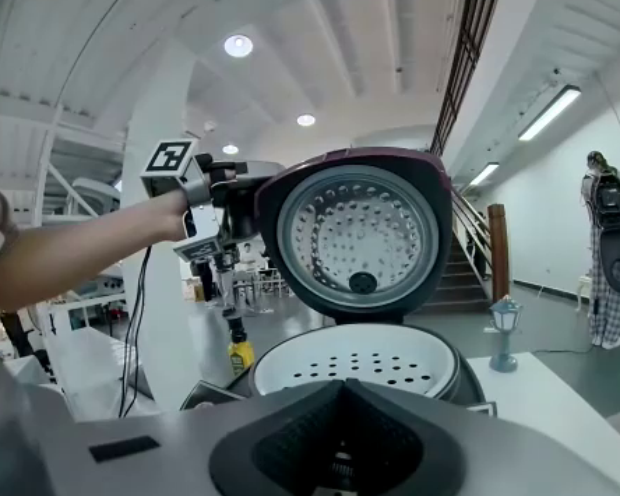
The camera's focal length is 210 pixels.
What distance separates the small lantern-like ornament from the camera?
=> 34.0cm
does the yellow bottle exceed 57cm in distance from the camera
=> no
Pixel (225, 146) and pixel (168, 254): which one is nearer to the camera?
=> pixel (168, 254)
